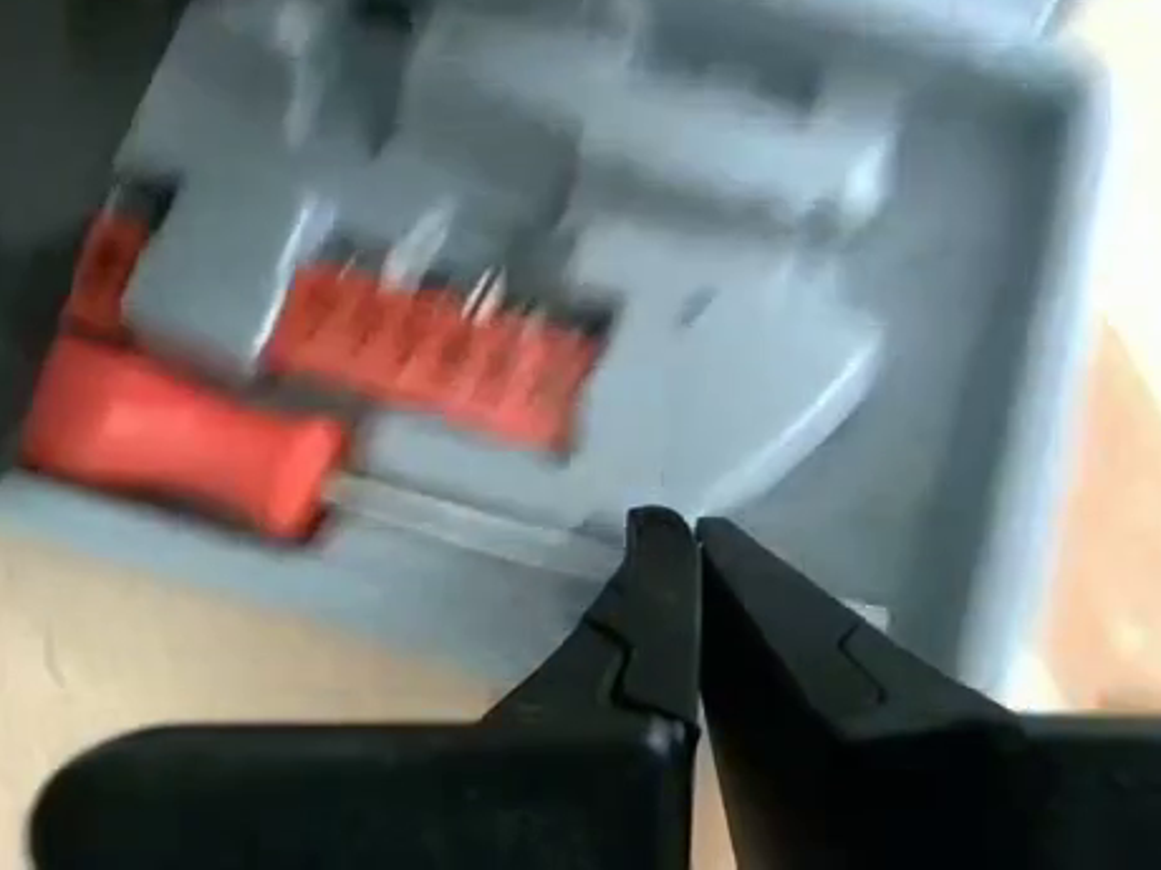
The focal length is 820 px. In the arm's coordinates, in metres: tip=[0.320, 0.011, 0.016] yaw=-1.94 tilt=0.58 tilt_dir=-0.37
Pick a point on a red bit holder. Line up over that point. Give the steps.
Red bit holder: at (425, 341)
Spot straight below the gripper: (683, 563)
Error right in the picture ≈ -0.042 m
Error up in the picture ≈ 0.033 m
Picture right, in the arm's axes = (cos(yaw), sin(yaw)) = (cos(-1.94), sin(-1.94)) = (-0.361, -0.933)
Picture up, in the arm's axes = (-sin(yaw), cos(yaw)) = (0.933, -0.361)
Move = error right * picture right + error up * picture up = -0.042 * (-0.361, -0.933) + 0.033 * (0.933, -0.361) = (0.046, 0.027) m
New position = tip + move = (0.320, 0.011) + (0.046, 0.027) = (0.366, 0.038) m
Length of the move = sqrt(0.046^2 + 0.027^2) = 0.053 m
Lined up before moving (within 0.02 m)? 0.053 >= 0.02, so no
